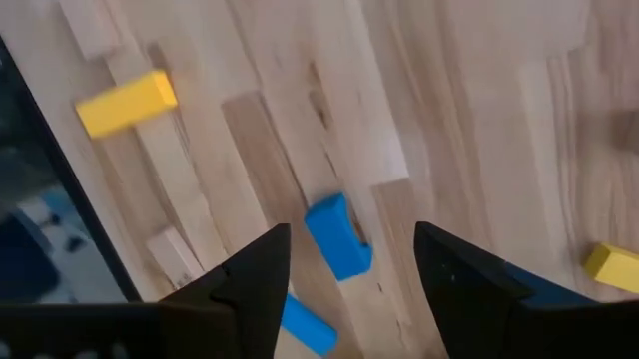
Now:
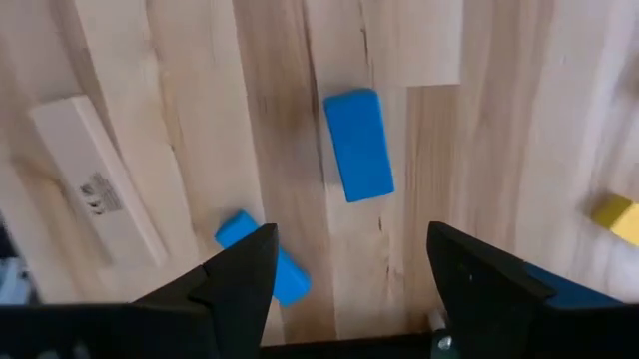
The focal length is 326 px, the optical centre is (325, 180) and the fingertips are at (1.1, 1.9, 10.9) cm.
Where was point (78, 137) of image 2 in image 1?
[172, 253]
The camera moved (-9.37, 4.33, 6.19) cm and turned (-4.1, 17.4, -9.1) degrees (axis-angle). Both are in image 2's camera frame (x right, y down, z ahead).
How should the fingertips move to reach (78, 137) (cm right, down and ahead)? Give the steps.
Same point in image 1: (172, 253)
Lens distortion: small
Corrected for the turn = (172, 253) rotated by (4.1, -17.4, 9.1) degrees = (18, 203)
Disparity in y = 203 − 137 = 66 px
Pixels from centre = 203 − 180 = 23 px
Depth = (focal length × move down − pixels from centre × move ahead) ÷ disparity = (326 × 4.33 − 23 × 6.19) ÷ 66 = (1411.58 − 142.37) ÷ 66 = 1269.21 ÷ 66 = 19.2 cm
Right of the camera ≈ -14.8 cm
Down from the camera ≈ -2.6 cm
From the fingertips = (right, down, depth) − fingertips = (-14.8, -2.6, 19.2) − (1.1, 1.9, 10.9) = (-15.9, -4.5, 8.3) cm
Would closing now pinch that exact spot? no
